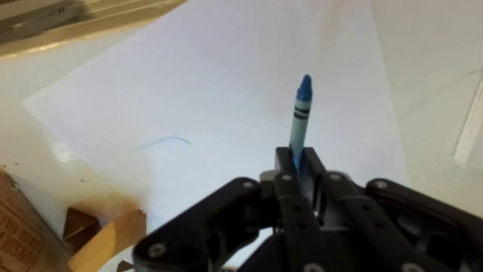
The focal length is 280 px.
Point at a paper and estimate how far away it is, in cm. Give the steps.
Pixel: (171, 112)
Edge pixels: (56, 135), (386, 77)
Size in the image = √((386 − 56)² + (135 − 77)²) = 335 px
Real size ≈ 22.5 cm
Depth = focal length × real size ÷ size in the image = 280 × 22.5 ÷ 335 = 18.8 cm
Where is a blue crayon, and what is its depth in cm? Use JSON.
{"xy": [304, 91], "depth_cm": 13.4}
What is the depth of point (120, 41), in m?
0.160
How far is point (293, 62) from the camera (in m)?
0.171
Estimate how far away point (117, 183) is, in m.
0.219
